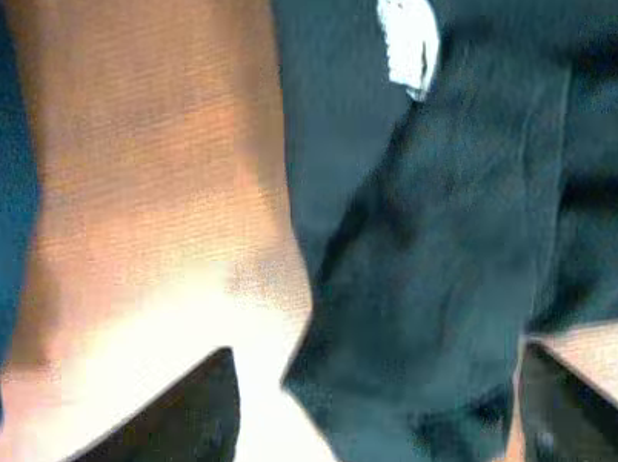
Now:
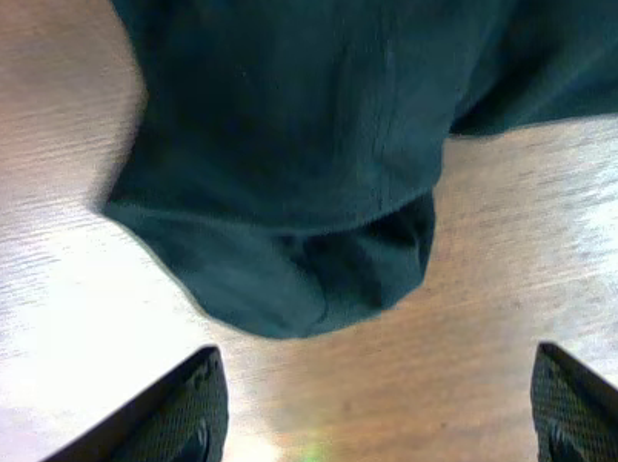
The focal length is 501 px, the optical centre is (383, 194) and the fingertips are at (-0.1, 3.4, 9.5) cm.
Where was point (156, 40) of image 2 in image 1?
[326, 275]
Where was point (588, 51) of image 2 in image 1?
out of view
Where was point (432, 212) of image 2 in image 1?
[512, 394]
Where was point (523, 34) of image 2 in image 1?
[571, 271]
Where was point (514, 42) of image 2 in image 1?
[565, 276]
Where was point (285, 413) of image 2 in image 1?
out of view
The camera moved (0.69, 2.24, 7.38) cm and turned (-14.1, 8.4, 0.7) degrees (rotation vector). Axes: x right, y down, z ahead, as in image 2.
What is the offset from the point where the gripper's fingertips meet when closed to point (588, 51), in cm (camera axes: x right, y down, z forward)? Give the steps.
In image 1: out of view, so can't triangulate
Depth ≈ 15.0 cm
Right of the camera = (x − centre x) × depth / focal length = (588 − 383) × 15.0 / 501 = 6.1 cm
Down from the camera = (y − centre y) × depth / focal length = (51 − 194) × 15.0 / 501 = -4.3 cm
From the fingertips = (right, down, depth) − fingertips = (6.1, -4.3, 15.0) − (-0.1, 3.4, 9.5) = (6.2, -7.7, 5.5) cm
Between the fingers? no
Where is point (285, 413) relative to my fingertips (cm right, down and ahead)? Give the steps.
In image 1: out of view, so can't triangulate
Depth ≈ 23.5 cm
Right of the camera = (x − centre x) × depth / focal length = (285 − 383) × 23.5 / 501 = -4.6 cm
Down from the camera = (y − centre y) × depth / focal length = (413 − 194) × 23.5 / 501 = 10.3 cm
From the fingertips = (right, down, depth) − fingertips = (-4.6, 10.3, 23.5) − (-0.1, 3.4, 9.5) = (-4.5, 6.9, 14.0) cm
Between the fingers? no
